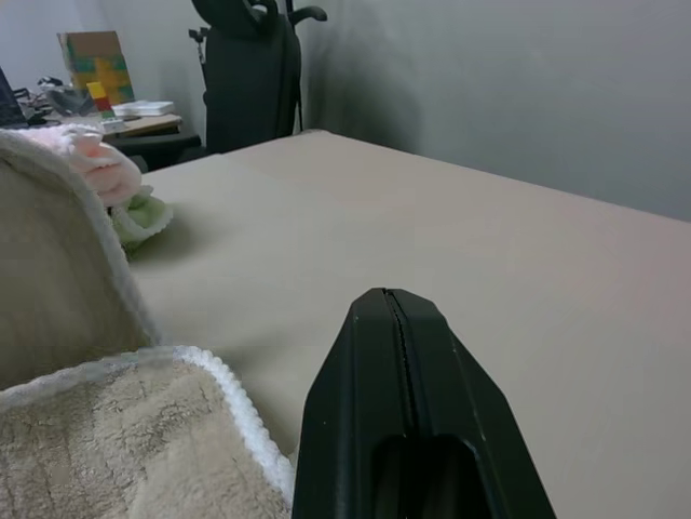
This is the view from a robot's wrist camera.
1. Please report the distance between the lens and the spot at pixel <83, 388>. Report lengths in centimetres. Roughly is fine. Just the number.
18
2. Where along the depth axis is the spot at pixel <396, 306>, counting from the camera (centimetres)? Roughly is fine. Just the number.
8
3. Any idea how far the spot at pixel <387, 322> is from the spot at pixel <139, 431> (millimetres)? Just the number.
136
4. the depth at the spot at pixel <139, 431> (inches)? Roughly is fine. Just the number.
6
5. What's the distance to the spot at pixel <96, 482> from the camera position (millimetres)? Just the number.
148
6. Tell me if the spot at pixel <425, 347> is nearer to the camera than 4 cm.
nope
